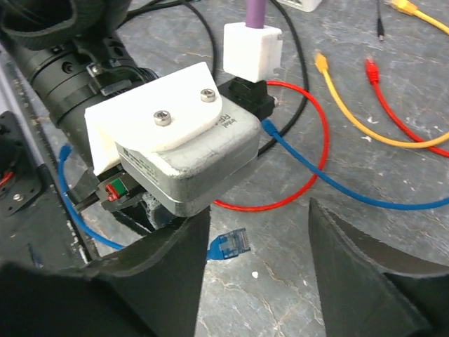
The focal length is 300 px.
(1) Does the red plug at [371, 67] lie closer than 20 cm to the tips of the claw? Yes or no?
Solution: no
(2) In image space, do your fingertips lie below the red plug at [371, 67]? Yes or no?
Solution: yes
